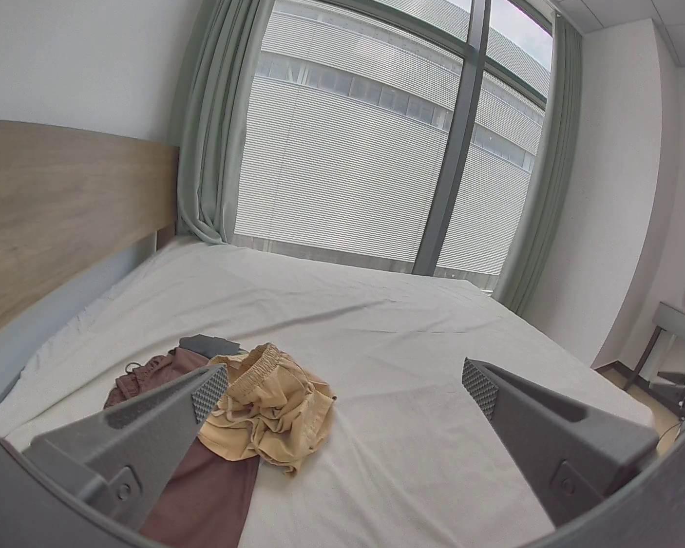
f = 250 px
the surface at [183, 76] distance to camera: 86.6 centimeters
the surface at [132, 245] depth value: 86.7 centimeters
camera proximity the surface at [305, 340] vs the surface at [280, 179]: The surface at [305, 340]
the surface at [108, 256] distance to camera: 64.4 centimeters
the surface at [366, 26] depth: 109.8 centimeters
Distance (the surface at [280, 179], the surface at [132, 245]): 84.3 centimeters
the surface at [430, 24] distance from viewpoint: 112.3 centimeters
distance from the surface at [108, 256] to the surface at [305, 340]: 71.1 centimeters
